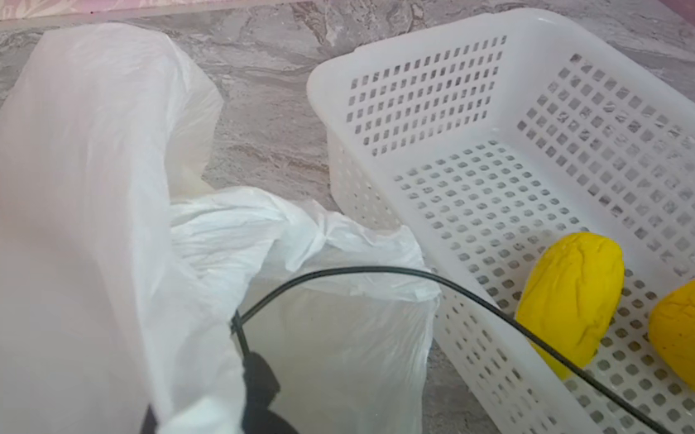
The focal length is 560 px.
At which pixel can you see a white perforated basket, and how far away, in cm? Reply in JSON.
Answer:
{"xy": [427, 45], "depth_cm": 46.0}

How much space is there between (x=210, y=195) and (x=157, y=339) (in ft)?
0.176

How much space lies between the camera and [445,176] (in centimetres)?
52.1

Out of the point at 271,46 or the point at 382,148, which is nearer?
the point at 382,148

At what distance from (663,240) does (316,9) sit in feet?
1.202

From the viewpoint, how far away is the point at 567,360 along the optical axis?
1.322 ft

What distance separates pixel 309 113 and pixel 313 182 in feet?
0.255

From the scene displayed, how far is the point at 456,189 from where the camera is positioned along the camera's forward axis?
51.4 cm

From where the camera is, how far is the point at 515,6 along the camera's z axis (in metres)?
0.732

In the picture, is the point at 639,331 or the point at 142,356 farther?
the point at 639,331

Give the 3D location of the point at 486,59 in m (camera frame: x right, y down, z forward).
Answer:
(0.114, -0.129, 0.515)

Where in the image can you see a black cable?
[511,311]

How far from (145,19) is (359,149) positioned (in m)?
0.319

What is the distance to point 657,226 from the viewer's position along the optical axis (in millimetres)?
510

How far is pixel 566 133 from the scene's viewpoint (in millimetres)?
538

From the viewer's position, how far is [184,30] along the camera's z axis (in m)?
0.554

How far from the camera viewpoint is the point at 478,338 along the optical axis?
0.376 meters

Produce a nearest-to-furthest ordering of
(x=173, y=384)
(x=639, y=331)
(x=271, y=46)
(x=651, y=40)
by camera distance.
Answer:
(x=173, y=384) < (x=639, y=331) < (x=271, y=46) < (x=651, y=40)

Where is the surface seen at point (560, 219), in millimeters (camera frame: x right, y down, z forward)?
(162, -4, 528)
